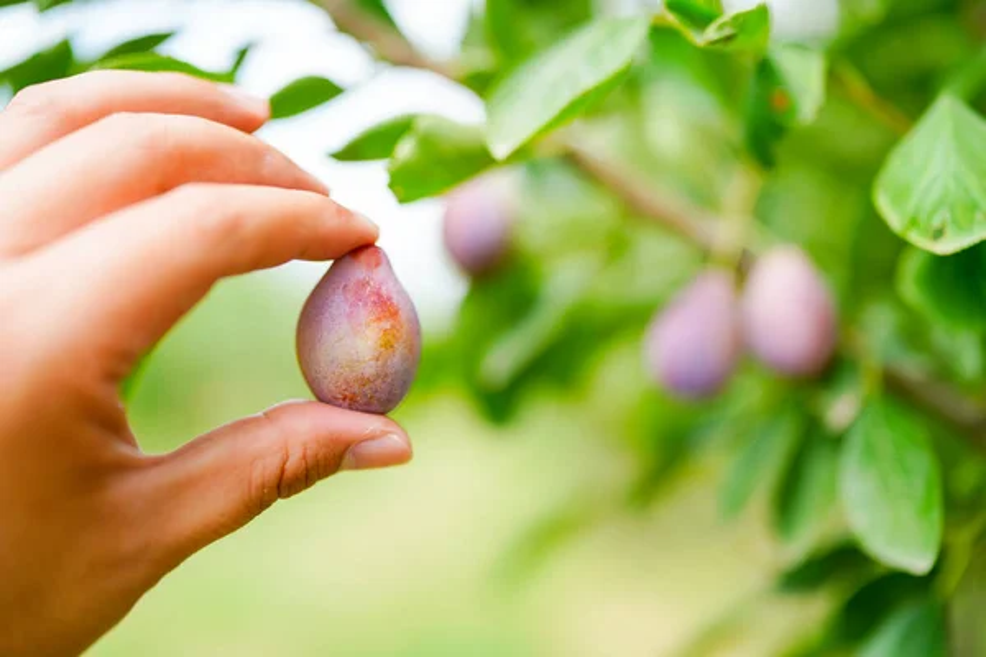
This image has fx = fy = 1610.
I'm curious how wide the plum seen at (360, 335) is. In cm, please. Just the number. 3.1
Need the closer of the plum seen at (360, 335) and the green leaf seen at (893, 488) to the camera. plum
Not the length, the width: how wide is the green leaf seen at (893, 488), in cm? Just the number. 3.0
